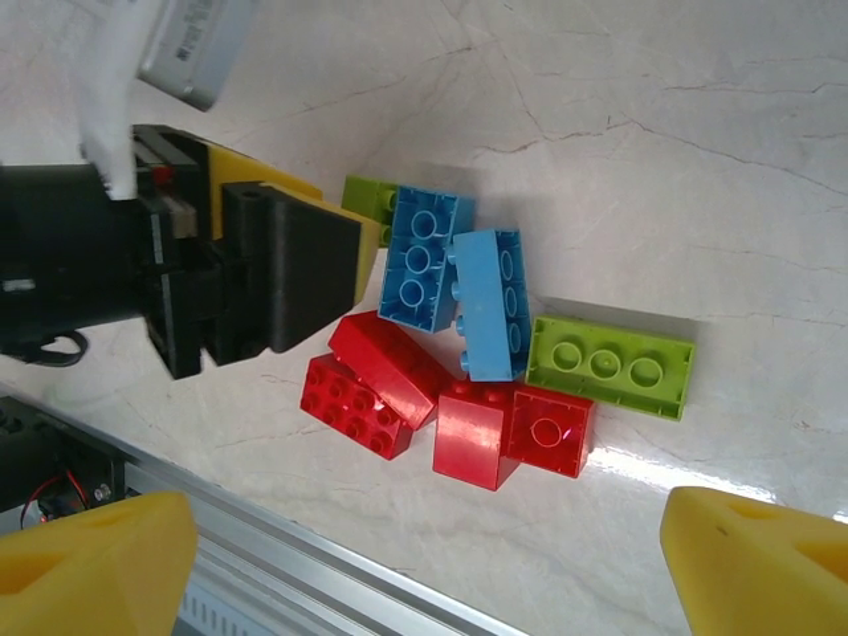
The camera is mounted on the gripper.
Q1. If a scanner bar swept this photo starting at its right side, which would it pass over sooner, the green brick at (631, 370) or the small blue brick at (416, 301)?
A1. the green brick

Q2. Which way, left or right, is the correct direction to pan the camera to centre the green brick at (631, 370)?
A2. right

